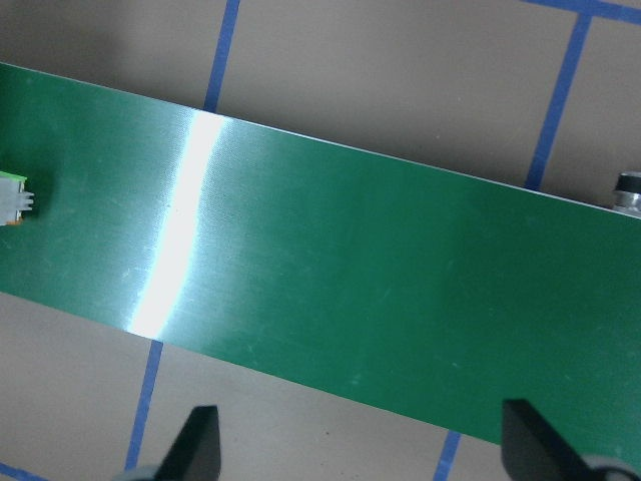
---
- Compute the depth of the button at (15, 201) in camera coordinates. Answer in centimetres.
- 29.1 cm
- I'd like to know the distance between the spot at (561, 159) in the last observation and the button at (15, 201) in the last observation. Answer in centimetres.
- 36.2 cm
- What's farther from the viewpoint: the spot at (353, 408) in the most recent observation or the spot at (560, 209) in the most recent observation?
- the spot at (353, 408) in the most recent observation
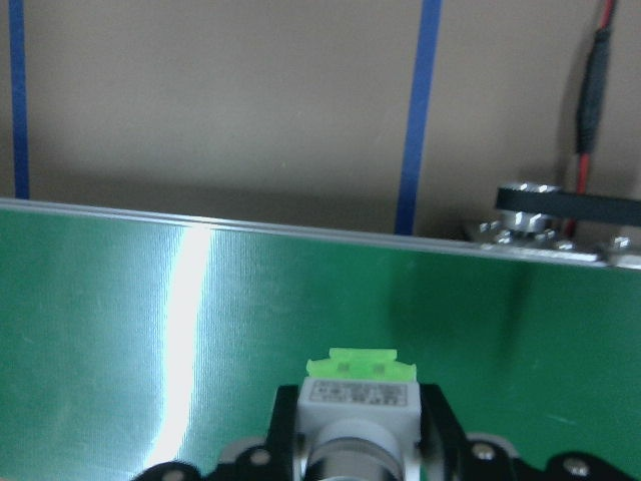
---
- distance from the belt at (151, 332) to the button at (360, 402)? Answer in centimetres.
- 12.6 cm
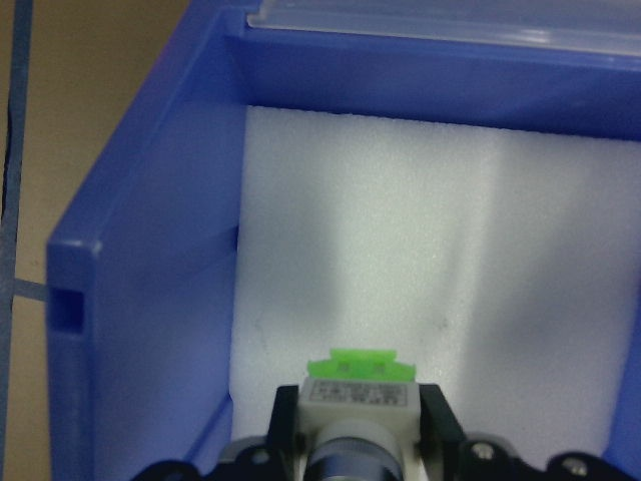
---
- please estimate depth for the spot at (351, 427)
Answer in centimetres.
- 13.7 cm
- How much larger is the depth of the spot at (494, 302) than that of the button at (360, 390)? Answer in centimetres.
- 8.5 cm
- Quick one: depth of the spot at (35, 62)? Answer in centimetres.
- 24.2 cm
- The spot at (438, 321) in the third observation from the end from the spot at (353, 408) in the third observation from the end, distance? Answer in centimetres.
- 12.7 cm
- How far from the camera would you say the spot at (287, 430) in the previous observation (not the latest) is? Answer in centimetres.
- 12.7 cm
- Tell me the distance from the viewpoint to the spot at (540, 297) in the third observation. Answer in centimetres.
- 23.1 cm
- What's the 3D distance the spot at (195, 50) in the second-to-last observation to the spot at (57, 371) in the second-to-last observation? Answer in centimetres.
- 18.7 cm
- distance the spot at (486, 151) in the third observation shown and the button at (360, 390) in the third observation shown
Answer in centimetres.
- 13.5 cm
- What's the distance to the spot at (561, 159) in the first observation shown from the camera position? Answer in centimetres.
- 32.2 cm
